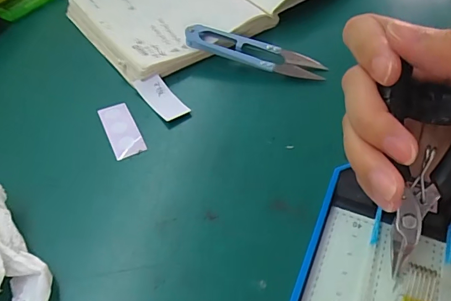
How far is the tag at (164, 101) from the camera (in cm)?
26.9
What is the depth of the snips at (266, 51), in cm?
29.2
